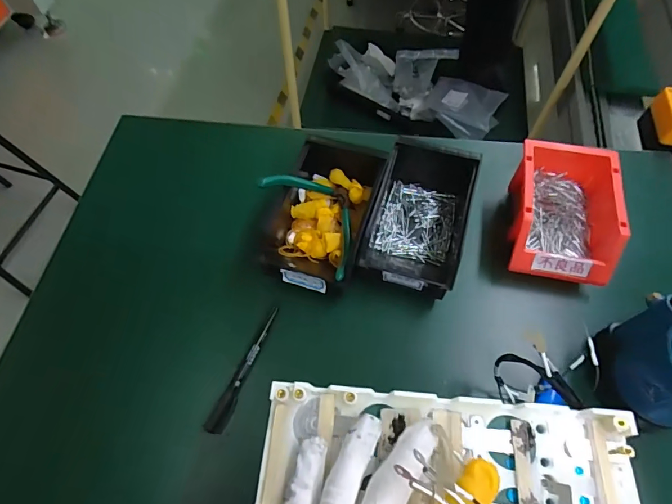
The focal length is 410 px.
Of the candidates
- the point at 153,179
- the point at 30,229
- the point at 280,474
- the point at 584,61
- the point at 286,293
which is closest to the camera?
the point at 280,474

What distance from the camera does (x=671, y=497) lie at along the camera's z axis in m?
0.468

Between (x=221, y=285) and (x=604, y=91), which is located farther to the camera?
(x=604, y=91)

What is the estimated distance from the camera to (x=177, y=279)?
72.2 cm

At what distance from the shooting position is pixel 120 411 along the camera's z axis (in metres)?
0.629

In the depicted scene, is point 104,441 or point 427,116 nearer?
point 104,441

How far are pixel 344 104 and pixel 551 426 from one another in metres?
1.468

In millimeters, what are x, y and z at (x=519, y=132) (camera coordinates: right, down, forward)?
(711, -464, 1610)

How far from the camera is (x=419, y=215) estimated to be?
0.535 meters

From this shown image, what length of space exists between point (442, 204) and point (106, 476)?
609 millimetres

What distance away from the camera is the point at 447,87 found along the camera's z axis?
1.552 m

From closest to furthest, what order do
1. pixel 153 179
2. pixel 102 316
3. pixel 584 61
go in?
1. pixel 102 316
2. pixel 153 179
3. pixel 584 61

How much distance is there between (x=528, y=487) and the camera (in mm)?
257

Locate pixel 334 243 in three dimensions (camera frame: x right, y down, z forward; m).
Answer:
(-0.002, -0.010, 0.489)

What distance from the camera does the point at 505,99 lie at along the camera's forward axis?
147.7 centimetres

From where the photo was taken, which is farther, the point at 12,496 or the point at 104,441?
the point at 104,441

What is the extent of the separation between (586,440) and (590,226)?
1.017 feet

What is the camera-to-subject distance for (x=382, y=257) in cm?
52.0

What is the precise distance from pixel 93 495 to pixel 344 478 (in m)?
0.526

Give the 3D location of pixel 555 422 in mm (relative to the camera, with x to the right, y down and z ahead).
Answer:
(147, 114, 277)

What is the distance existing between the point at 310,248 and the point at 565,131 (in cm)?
115.2

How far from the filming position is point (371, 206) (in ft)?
1.517

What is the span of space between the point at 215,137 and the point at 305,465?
670 mm
